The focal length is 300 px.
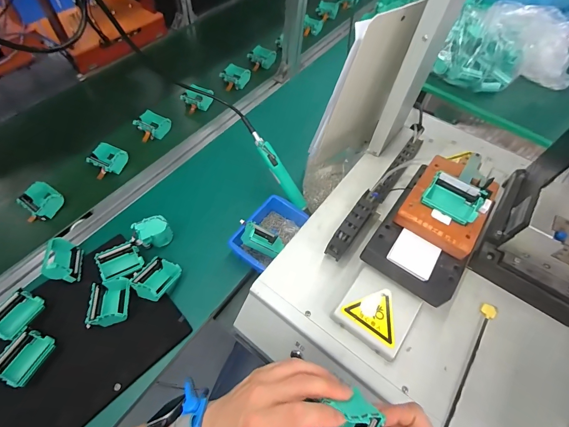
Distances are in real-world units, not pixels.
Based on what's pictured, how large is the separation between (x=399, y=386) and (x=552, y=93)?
1.148 meters

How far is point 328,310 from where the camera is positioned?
44.0 centimetres

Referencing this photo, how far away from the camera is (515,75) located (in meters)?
0.964

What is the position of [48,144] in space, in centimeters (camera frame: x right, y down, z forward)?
(-54.9, -15.9, 67.2)

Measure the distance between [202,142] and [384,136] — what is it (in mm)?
436

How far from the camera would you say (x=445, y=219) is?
426mm

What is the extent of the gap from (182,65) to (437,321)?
0.994 m

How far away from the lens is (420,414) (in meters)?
0.297

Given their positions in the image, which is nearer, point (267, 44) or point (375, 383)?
point (375, 383)

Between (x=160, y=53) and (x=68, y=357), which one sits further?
(x=160, y=53)

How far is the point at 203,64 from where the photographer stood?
1.098 meters

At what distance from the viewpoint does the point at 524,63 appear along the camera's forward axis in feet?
3.106

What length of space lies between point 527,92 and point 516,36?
0.203m

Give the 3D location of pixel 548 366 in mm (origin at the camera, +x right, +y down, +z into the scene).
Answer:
(346, 201, 421)

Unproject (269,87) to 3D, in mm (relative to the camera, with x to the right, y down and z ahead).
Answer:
(-48, -383, 916)

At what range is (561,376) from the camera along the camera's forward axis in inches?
16.27

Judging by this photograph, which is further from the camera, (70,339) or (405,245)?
(70,339)

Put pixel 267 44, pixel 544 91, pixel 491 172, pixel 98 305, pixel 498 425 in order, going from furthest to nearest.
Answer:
pixel 267 44, pixel 544 91, pixel 491 172, pixel 98 305, pixel 498 425

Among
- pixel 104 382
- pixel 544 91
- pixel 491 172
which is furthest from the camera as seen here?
pixel 544 91

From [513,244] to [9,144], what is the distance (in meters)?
1.068

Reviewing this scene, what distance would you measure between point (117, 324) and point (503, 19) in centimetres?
124.2

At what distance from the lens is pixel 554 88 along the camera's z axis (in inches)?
40.01

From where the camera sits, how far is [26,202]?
2.020 feet
